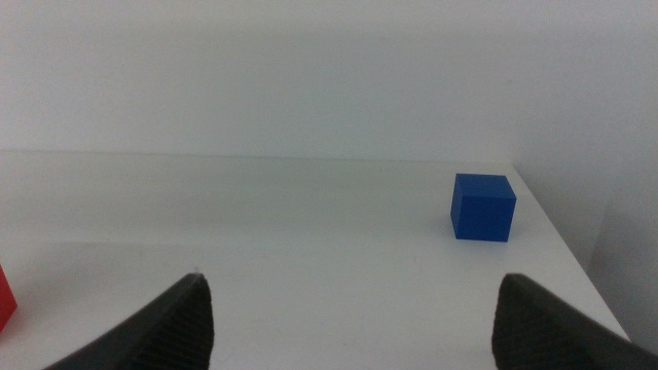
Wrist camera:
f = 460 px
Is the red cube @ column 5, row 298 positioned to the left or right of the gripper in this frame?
left

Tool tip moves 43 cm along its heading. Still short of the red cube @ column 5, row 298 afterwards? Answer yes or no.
no

